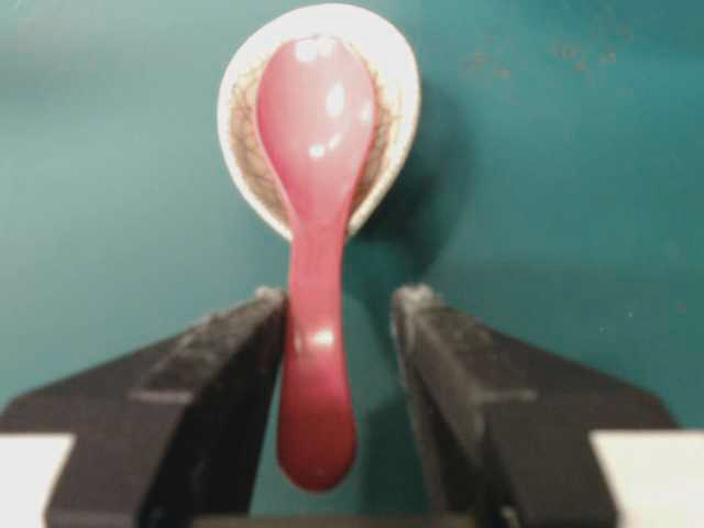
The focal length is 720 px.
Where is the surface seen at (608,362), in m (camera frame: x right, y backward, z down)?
(0.065, -0.178, 0.022)

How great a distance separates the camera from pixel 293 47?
0.203 metres

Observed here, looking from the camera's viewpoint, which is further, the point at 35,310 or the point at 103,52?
the point at 103,52

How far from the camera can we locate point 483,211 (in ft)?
0.675

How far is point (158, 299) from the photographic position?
0.698ft

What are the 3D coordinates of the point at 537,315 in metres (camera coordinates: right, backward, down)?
(0.050, -0.187, 0.011)

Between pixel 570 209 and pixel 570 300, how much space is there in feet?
0.094

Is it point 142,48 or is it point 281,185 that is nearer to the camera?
point 281,185

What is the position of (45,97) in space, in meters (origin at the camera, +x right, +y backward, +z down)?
(-0.112, -0.266, -0.066)

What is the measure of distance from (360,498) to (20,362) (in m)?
0.109

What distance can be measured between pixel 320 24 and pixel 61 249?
108mm

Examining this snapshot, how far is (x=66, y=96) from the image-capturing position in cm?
26.4

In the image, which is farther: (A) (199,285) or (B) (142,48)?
(B) (142,48)

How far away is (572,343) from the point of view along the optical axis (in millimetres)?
182

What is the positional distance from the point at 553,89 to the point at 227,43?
0.386ft

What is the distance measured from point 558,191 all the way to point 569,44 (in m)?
0.057

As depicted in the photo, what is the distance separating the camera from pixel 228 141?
0.190 meters

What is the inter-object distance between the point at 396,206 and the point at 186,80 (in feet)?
0.325

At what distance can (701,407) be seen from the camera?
0.170 metres

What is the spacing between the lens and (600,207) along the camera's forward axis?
7.86 inches

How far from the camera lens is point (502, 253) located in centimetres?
19.8
